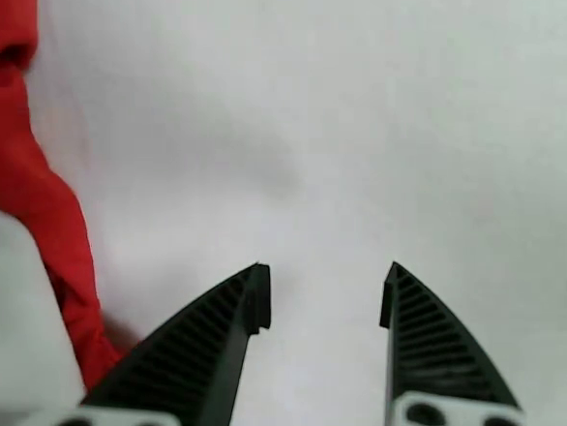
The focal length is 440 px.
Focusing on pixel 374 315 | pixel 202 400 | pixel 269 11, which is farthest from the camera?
pixel 374 315

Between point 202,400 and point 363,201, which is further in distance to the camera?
point 363,201

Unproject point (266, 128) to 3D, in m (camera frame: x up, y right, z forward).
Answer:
(0.030, -0.006, 0.155)

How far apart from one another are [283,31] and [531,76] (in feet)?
0.281

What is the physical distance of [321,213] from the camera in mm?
164

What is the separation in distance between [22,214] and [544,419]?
221mm

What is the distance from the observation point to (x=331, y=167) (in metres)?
0.158

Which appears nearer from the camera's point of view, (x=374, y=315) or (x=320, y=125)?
(x=320, y=125)

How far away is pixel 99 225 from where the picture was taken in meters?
0.166

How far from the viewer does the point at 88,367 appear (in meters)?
0.157

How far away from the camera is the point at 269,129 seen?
6.09 inches

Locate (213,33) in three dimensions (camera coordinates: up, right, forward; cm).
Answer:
(5.9, -2.3, 14.6)

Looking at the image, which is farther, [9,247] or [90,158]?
[90,158]

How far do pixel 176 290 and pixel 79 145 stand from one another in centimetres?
6.5

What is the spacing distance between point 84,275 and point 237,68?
92mm

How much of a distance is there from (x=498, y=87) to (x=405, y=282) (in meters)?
0.081

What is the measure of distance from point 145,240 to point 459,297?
125mm

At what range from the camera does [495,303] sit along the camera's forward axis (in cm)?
17.3

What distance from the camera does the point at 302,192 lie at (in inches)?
6.35

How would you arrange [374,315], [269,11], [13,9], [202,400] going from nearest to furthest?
[202,400], [13,9], [269,11], [374,315]

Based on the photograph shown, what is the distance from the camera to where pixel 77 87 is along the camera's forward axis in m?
0.152

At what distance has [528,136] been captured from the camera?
0.154 m

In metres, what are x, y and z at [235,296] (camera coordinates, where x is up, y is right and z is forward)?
(-0.022, -0.013, 0.114)
